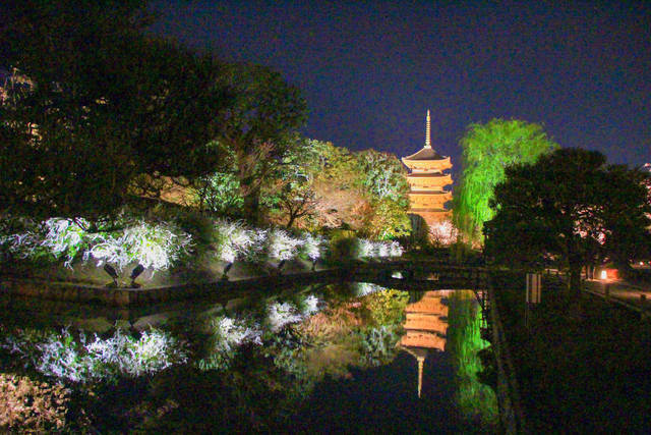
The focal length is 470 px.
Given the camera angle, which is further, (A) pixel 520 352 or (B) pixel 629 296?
(B) pixel 629 296

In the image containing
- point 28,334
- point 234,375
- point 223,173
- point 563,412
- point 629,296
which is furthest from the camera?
point 223,173

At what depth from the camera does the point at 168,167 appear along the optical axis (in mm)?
15945

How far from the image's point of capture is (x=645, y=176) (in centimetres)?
1101

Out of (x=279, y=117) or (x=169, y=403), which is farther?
(x=279, y=117)

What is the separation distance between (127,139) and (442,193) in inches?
2124

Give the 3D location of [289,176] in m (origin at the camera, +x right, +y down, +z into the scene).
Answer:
(-2.06, -2.33, 26.59)

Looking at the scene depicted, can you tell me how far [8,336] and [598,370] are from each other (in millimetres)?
9050

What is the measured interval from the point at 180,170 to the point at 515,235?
1099cm

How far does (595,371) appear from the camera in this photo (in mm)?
5957

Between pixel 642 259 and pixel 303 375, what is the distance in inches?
431

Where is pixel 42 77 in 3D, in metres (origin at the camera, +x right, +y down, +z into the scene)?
(-8.78, -4.32, 14.42)

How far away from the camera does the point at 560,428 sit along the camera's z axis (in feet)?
13.1

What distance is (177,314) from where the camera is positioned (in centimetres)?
1159

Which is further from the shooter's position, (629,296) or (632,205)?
(629,296)

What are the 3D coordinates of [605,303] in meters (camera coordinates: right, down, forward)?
(8.27, 2.52, 13.72)

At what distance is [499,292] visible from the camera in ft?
52.7

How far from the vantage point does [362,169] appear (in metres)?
44.1

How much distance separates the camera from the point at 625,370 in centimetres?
601

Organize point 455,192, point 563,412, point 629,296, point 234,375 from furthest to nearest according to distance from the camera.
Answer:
1. point 455,192
2. point 629,296
3. point 234,375
4. point 563,412

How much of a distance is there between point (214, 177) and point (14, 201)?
11.0m

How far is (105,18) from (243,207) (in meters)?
11.9

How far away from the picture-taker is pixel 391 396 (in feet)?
19.0
